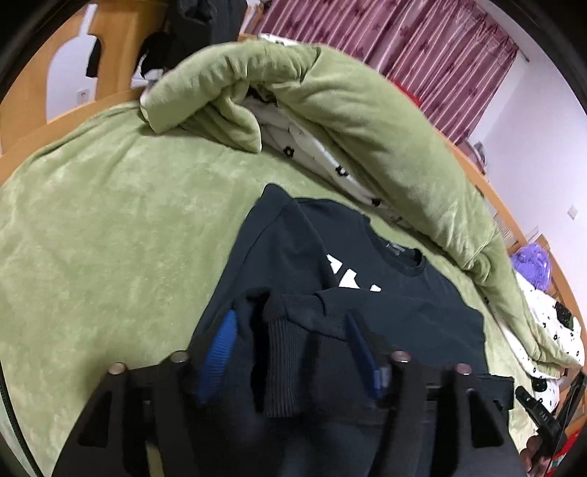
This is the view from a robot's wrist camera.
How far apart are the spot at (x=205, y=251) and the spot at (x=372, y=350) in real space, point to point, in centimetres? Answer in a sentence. The straight-line distance between the spot at (x=205, y=251) and the spot at (x=372, y=350) is 20.1 centimetres.
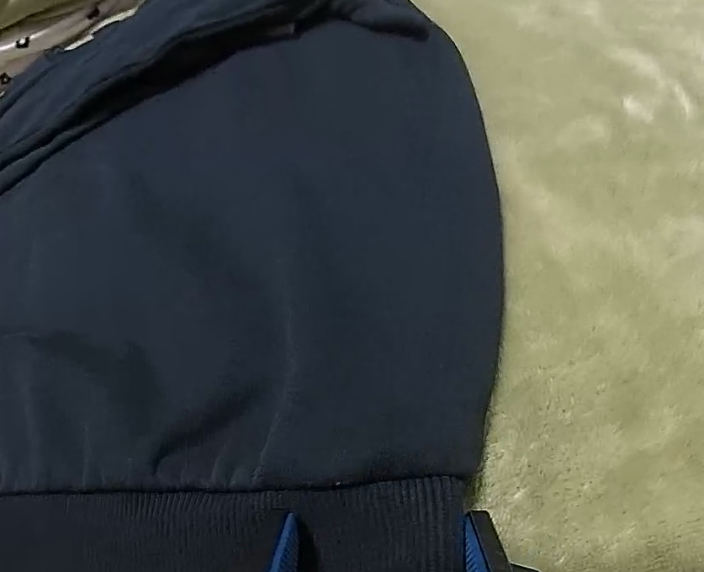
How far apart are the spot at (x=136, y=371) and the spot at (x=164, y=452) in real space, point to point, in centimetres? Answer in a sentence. The straight-line distance between the spot at (x=136, y=371) and the spot at (x=164, y=452) is 3.3 centimetres.
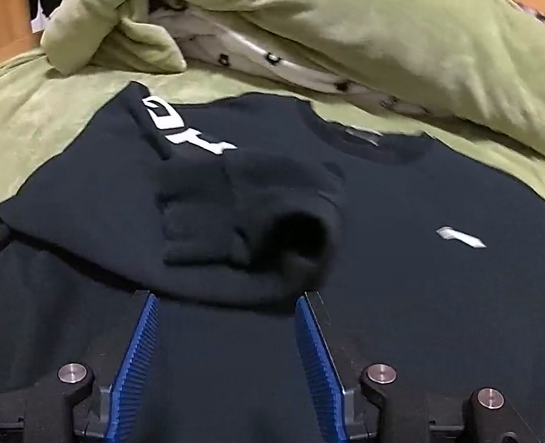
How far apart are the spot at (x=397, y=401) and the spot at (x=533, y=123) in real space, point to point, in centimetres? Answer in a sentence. The straight-line distance between the spot at (x=397, y=401) and the spot at (x=533, y=123) is 52.7 centimetres.
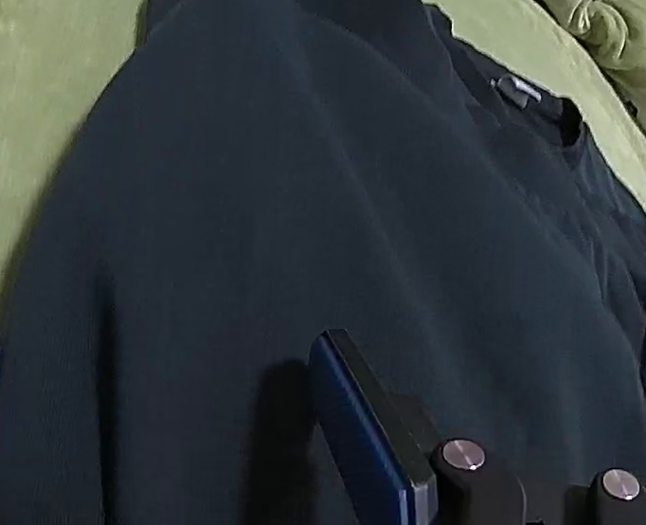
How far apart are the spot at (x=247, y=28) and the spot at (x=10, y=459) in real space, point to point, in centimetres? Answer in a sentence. The straight-line distance between the spot at (x=247, y=28) and the spot at (x=10, y=459) is 15.2 centimetres.
